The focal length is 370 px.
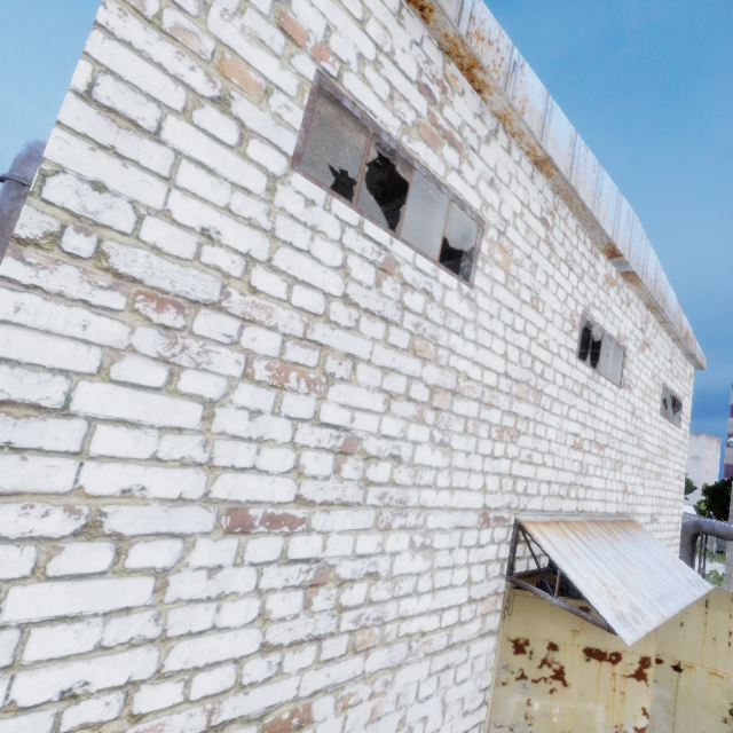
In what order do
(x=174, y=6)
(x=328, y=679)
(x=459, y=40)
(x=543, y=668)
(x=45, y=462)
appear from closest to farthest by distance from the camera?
(x=45, y=462) < (x=174, y=6) < (x=328, y=679) < (x=459, y=40) < (x=543, y=668)

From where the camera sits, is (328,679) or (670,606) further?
(670,606)

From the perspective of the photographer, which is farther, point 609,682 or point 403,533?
point 609,682

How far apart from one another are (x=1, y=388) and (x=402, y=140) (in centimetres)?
422

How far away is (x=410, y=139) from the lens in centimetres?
423

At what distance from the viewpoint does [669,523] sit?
40.1 feet

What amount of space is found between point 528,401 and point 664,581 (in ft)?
15.1

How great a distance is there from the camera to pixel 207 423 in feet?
9.50

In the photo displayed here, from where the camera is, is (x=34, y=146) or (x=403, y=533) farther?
(x=34, y=146)

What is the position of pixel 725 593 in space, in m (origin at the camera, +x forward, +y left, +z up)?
(8.70, -8.52, -5.39)

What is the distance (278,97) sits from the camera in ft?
10.5

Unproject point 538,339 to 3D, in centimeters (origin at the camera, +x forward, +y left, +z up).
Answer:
(627, -295, 46)

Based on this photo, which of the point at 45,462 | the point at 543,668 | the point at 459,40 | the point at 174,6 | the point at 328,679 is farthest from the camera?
the point at 543,668

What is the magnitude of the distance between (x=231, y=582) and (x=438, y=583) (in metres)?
2.82

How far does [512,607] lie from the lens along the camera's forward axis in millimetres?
5789

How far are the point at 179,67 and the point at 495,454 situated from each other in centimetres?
559

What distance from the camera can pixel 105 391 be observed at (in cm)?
248

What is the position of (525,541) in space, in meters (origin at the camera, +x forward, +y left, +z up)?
(6.12, -2.65, -2.92)

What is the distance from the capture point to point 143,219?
2592 millimetres

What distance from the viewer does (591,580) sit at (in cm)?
535

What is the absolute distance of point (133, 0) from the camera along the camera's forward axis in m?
2.53

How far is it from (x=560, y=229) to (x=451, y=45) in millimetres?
3641

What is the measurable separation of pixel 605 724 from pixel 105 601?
25.2ft
